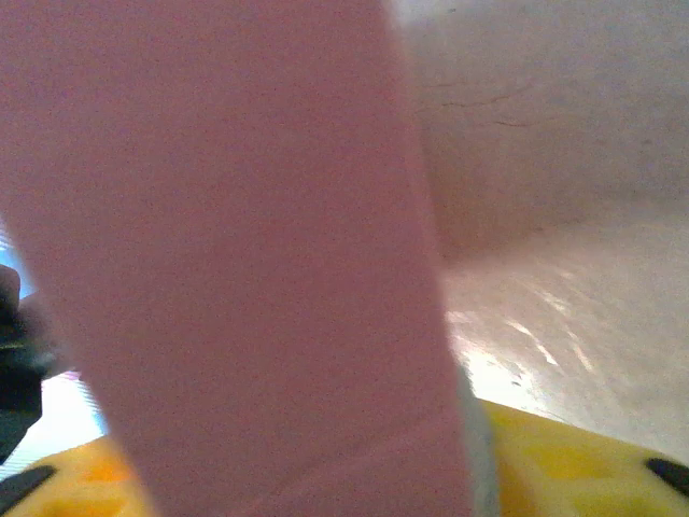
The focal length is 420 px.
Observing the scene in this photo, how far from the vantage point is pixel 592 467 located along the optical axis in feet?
0.212

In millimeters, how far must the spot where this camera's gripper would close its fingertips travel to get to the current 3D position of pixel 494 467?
35

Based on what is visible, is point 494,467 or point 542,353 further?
point 542,353

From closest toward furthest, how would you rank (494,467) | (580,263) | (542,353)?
(494,467) < (580,263) < (542,353)

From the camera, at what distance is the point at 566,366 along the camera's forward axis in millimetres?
104

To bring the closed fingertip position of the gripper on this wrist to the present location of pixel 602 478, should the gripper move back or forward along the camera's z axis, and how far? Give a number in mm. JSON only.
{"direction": "back", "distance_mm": 33}

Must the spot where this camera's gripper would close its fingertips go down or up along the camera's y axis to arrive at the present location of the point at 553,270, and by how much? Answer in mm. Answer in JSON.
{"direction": "up", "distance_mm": 33}

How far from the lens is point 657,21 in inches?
2.48

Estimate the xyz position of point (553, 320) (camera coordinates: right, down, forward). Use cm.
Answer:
(5.2, 1.5, 10.2)

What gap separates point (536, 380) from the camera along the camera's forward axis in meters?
0.116

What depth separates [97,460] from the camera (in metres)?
0.065

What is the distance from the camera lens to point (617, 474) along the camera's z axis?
0.060 m

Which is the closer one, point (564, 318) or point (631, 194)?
point (631, 194)

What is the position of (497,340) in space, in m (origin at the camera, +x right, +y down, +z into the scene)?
(0.047, 0.024, 0.126)

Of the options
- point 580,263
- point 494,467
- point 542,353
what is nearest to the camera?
point 494,467

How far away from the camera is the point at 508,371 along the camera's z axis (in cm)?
12.7

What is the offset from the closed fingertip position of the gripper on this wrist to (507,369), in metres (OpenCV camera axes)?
(0.049, -0.002, 0.034)

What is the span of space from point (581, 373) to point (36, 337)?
28.7 cm

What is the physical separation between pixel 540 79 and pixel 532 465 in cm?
7.1

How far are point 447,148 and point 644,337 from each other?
66 mm

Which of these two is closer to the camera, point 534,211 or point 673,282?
point 673,282

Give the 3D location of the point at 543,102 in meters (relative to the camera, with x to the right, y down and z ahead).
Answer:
(0.041, -0.032, 0.085)

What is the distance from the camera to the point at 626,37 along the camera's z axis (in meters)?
0.067

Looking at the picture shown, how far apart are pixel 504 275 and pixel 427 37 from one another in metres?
0.066

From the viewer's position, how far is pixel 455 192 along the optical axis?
12.1 centimetres

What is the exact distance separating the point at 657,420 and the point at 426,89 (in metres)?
0.095

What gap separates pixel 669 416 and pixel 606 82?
6.5 cm
